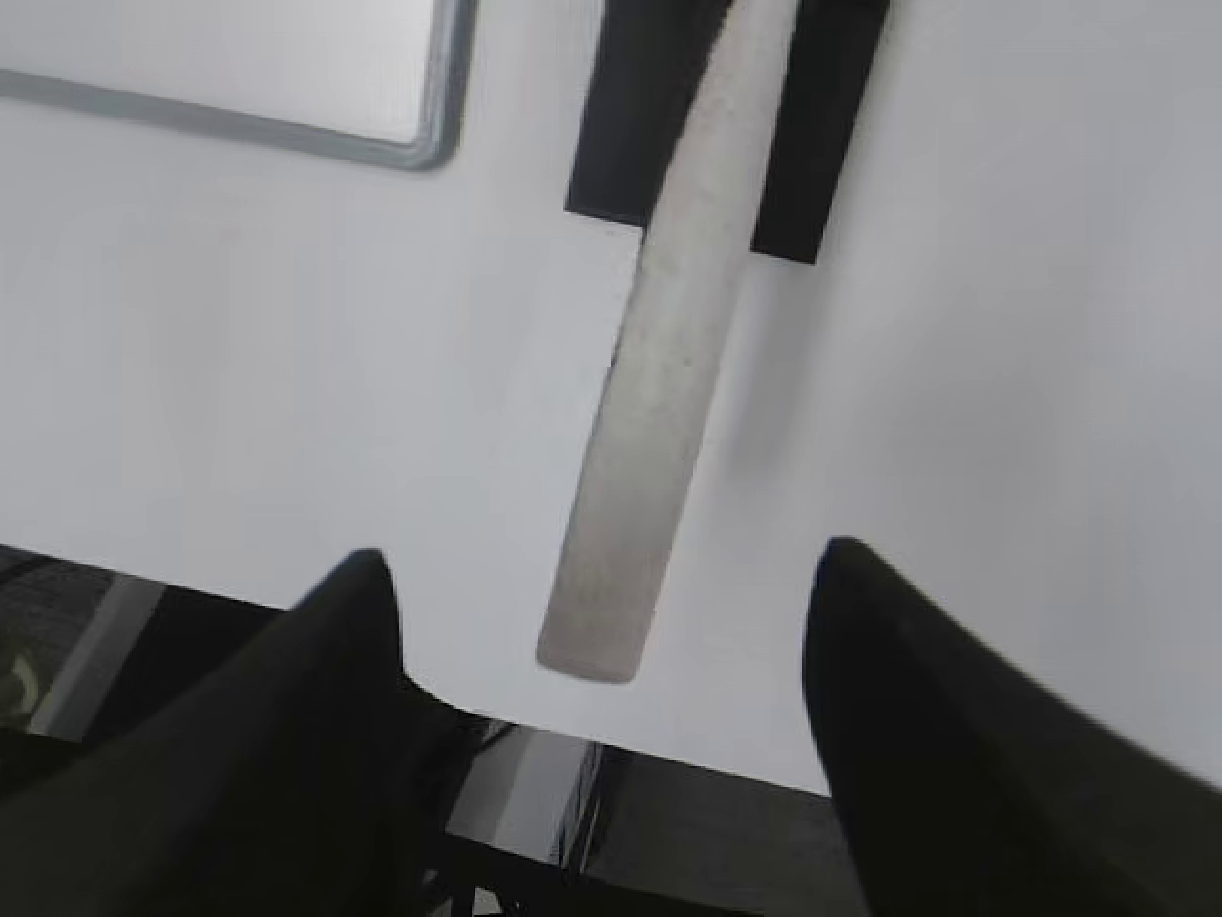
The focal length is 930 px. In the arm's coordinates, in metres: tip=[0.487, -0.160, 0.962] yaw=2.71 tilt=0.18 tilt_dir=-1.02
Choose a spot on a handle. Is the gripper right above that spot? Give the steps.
Handle: pixel (669, 363)
Going straight down, the gripper lands at: (634, 503)
Gap right in the picture ≈ 0.005 m
Gap up in the picture ≈ 0.023 m
Picture right, in the arm's axes = (cos(yaw), sin(yaw)) = (cos(2.71), sin(2.71)) = (-0.908, 0.418)
Picture up, in the arm's axes = (-sin(yaw), cos(yaw)) = (-0.418, -0.908)
Move = gap right × picture right + gap up × picture up = 0.005 × (-0.908, 0.418) + 0.023 × (-0.418, -0.908) = (-0.014, -0.019) m
Target = tip + move = (0.487, -0.160) + (-0.014, -0.019) = (0.473, -0.179) m
Distance to move = √((-0.014)² + (-0.019)²) = 0.024 m
Lined up (within 0.02 m)? 0.024 ≥ 0.02, so no
